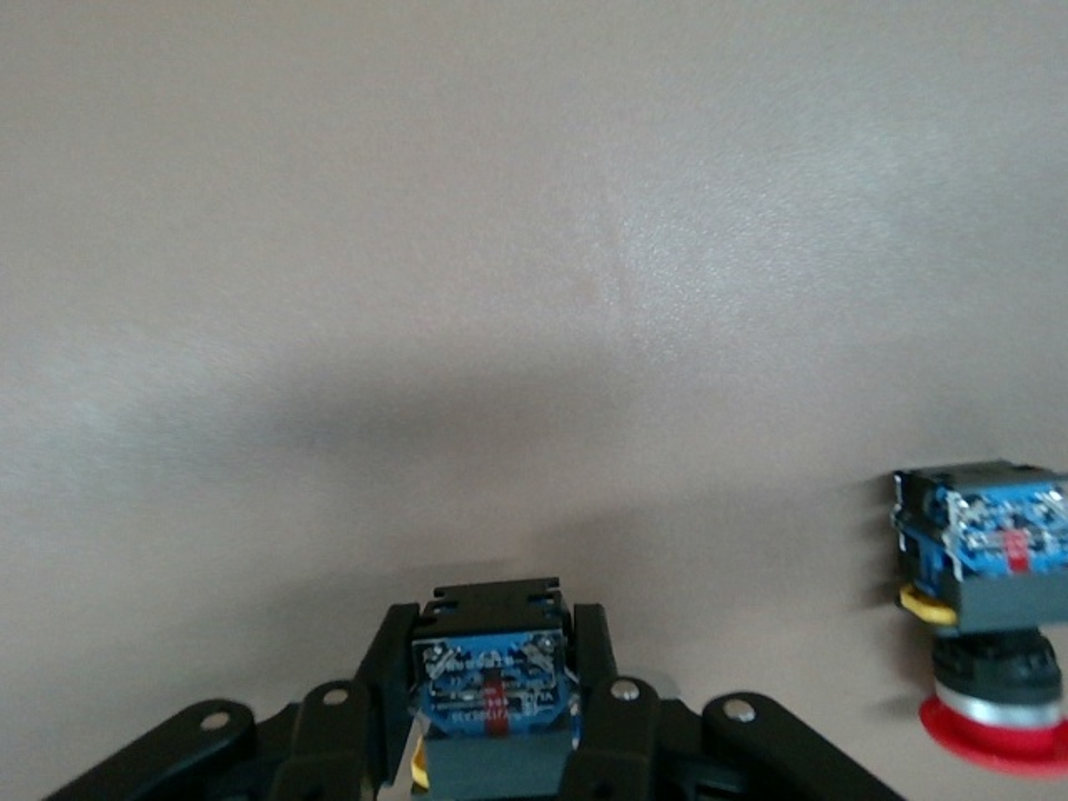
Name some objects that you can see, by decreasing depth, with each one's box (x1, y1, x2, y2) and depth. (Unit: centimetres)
blue circuit board module: [893, 461, 1068, 632]; 16.4 cm
blue circuit board module: [412, 581, 579, 738]; 13.7 cm

